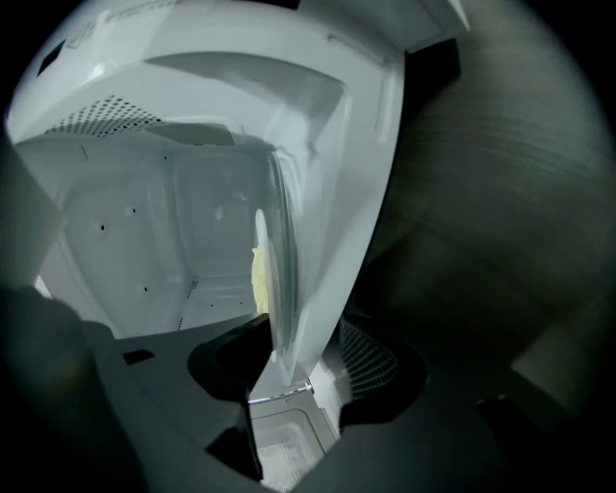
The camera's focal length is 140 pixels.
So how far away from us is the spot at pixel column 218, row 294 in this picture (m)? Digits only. 0.282
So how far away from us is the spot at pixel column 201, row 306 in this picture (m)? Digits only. 0.240
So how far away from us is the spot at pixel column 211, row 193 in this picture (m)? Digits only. 0.229
